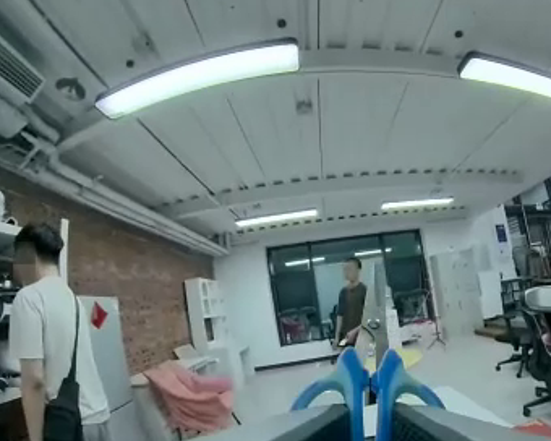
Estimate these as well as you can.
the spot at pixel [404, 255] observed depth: 4.8 m
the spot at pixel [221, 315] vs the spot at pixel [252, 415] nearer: The spot at pixel [252, 415]
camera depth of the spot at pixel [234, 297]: 5.2 m
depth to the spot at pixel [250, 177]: 3.5 m
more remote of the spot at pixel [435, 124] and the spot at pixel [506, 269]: The spot at pixel [506, 269]
